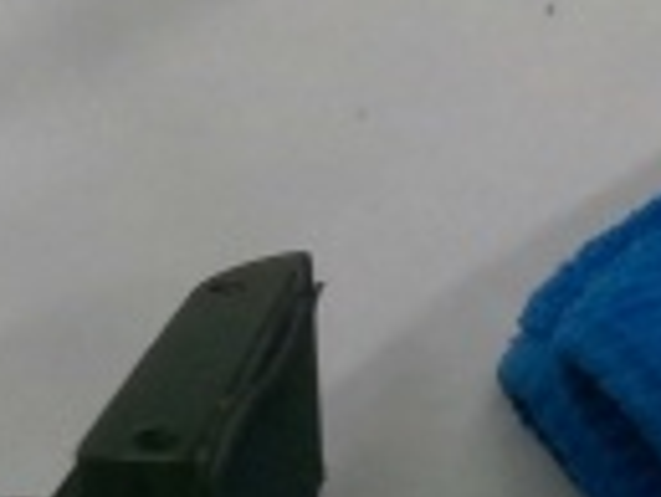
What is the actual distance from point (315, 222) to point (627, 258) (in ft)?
0.148

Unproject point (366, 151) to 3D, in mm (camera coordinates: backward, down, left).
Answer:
(-138, -12, -5)

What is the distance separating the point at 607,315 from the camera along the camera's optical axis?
0.094 metres

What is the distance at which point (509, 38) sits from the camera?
0.476ft

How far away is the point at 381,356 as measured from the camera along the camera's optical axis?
0.127 metres

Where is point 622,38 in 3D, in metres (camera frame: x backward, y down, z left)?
(-0.145, -0.028, -0.039)

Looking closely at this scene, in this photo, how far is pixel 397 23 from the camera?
5.76 inches

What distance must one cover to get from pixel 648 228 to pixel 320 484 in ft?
0.143

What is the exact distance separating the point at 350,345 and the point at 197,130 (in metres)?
0.034

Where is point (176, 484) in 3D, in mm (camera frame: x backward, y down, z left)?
(-68, 14, 9)

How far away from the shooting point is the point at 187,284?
131 millimetres

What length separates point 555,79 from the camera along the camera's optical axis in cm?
14.2

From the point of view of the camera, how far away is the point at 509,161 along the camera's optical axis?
0.450 feet

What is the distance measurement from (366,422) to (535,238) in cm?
3.0

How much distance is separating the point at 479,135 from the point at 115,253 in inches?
1.81

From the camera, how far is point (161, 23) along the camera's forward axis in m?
0.147

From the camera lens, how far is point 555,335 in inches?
4.16
